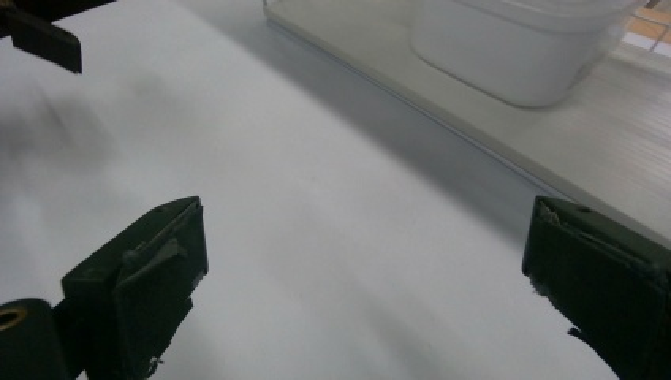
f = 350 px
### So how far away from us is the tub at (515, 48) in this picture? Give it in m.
From the lens, the tub at (515, 48) is about 0.20 metres away.

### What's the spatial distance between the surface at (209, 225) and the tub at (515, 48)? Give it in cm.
The tub at (515, 48) lies at a distance from the surface at (209, 225) of about 21 centimetres.

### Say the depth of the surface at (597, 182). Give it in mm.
Seen from the camera, the surface at (597, 182) lies at a depth of 186 millimetres.

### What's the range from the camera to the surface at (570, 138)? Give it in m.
The camera is separated from the surface at (570, 138) by 0.21 metres.

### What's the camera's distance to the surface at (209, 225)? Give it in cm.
The z-distance from the camera to the surface at (209, 225) is 20 centimetres.

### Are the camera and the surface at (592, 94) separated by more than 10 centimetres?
Yes.

